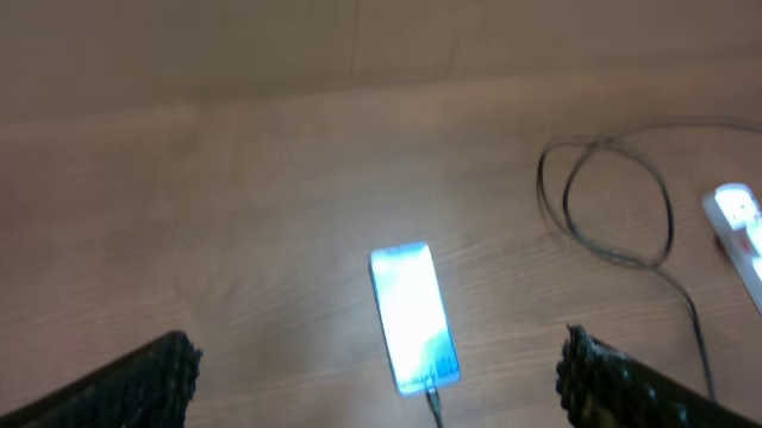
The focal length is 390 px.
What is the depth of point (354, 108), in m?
0.557
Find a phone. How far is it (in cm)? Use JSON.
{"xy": [408, 297], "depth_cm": 46.1}
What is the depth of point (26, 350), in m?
0.402
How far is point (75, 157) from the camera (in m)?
0.483
